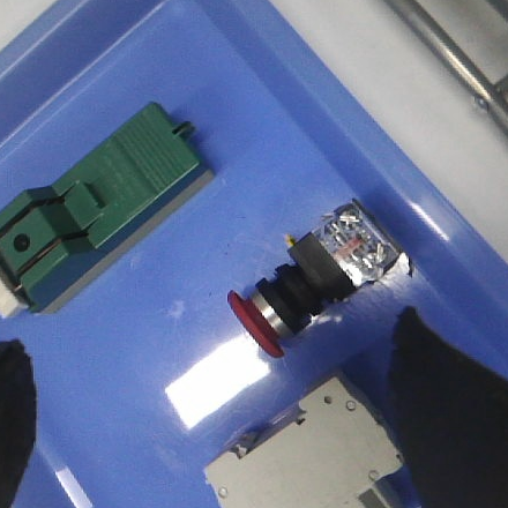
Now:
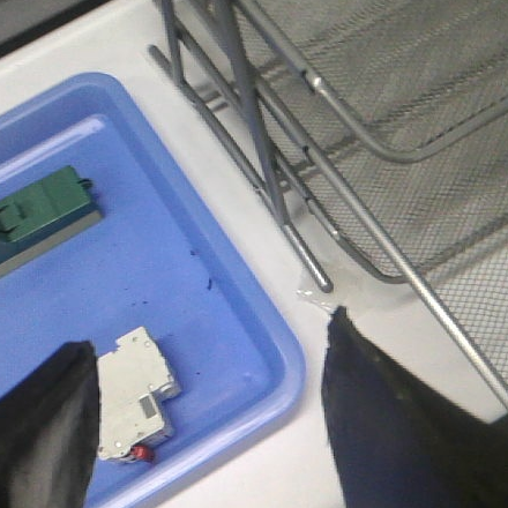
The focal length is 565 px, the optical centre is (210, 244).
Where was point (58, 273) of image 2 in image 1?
[168, 270]
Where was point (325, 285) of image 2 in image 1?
out of view
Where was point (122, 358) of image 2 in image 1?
[315, 432]
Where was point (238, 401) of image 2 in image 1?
hidden
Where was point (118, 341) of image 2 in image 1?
[301, 403]
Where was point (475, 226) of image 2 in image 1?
out of view
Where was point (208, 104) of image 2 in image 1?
out of view
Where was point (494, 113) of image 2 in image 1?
out of view
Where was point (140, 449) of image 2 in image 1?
out of view
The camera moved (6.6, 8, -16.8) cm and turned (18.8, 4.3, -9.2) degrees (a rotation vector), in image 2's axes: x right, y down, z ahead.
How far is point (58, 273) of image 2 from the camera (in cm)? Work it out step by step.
Match in image 1: (168, 270)
Lens distortion: small
Corrected for the turn = (168, 270) rotated by (-18.8, -4.3, 9.2) degrees = (101, 455)
Disparity in y = 455 − 273 = 182 px
Pixels from centre = 455 − 244 = 211 px
Depth = (focal length × move down − pixels from centre × move ahead) ÷ disparity = (565 × 8 − 211 × (-16.8)) ÷ 182 = (4520 − (-3544.8)) ÷ 182 = 8064.8 ÷ 182 = 44.3 cm
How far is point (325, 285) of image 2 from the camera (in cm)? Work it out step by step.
Match in image 1: out of view, so can't triangulate
Depth by eye ≈ 40.0 cm
